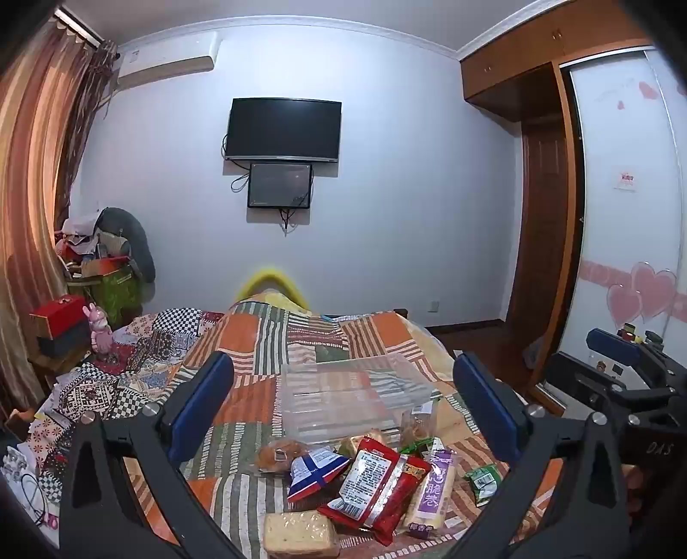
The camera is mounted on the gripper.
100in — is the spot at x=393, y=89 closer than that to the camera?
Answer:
yes
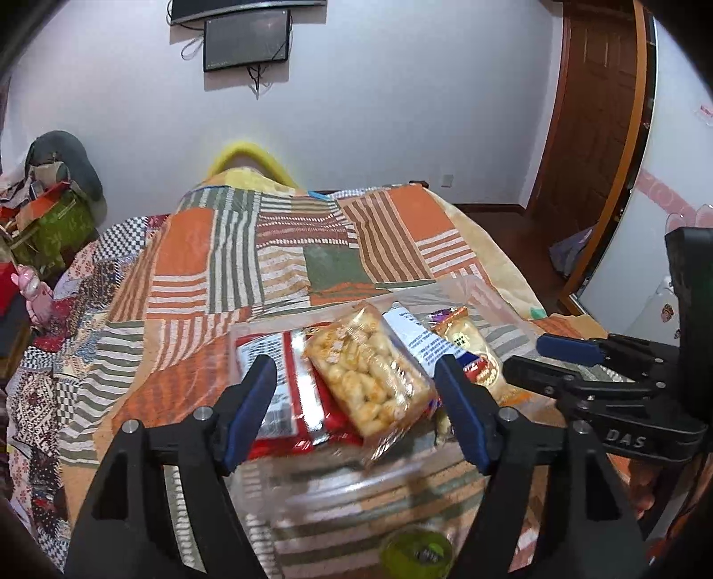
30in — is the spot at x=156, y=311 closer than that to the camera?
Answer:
yes
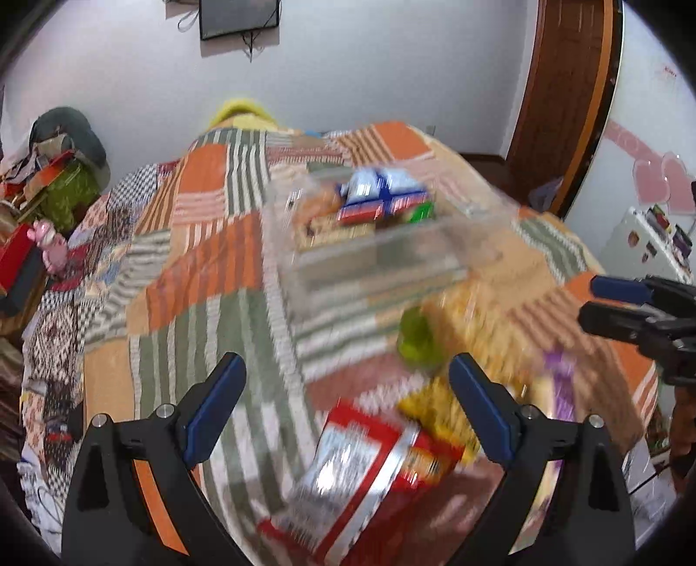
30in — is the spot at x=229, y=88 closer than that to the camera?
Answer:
no
